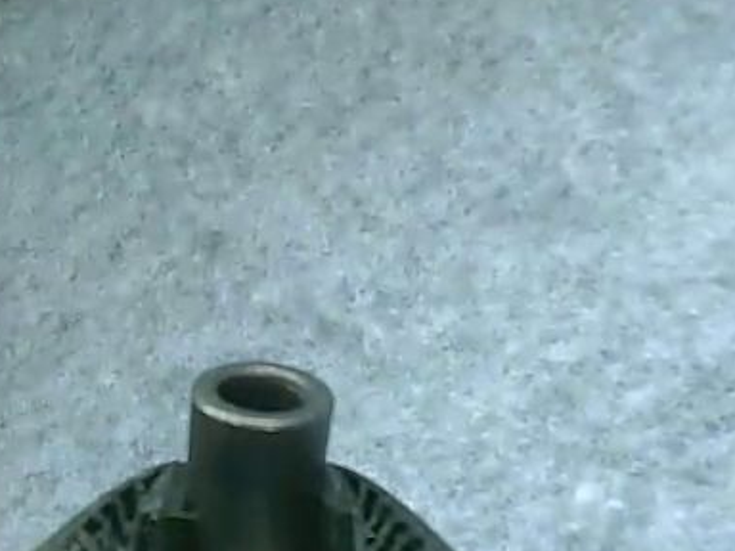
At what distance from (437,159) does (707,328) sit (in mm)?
70

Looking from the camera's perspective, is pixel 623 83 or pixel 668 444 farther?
pixel 623 83

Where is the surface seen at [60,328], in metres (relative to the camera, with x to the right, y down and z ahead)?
(-0.081, 0.014, 0.223)

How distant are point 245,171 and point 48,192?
0.208 feet

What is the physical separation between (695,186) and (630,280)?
0.024m

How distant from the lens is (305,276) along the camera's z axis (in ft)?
0.672

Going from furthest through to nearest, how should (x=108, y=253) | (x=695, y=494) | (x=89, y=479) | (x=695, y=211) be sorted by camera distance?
(x=108, y=253) > (x=89, y=479) > (x=695, y=211) > (x=695, y=494)

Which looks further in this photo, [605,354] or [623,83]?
[623,83]

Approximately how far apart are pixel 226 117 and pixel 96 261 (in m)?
0.052

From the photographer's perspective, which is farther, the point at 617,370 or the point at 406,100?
the point at 406,100

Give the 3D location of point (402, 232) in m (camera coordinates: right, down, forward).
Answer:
(0.008, -0.010, 0.201)

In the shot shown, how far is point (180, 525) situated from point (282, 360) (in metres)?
0.089

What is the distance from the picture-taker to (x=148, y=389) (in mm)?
207

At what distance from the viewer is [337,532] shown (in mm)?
112

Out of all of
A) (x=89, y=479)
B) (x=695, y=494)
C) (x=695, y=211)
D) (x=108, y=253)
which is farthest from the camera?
(x=108, y=253)

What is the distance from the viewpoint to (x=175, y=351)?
0.209 metres

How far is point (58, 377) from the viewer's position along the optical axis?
0.714 feet

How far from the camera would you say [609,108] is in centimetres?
19.6

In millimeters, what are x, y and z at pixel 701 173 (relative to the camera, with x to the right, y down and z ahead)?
(68, -21, 184)

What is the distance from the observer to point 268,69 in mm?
233

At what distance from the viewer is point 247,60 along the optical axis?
0.236 m

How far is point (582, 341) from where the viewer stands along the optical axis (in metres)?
0.178
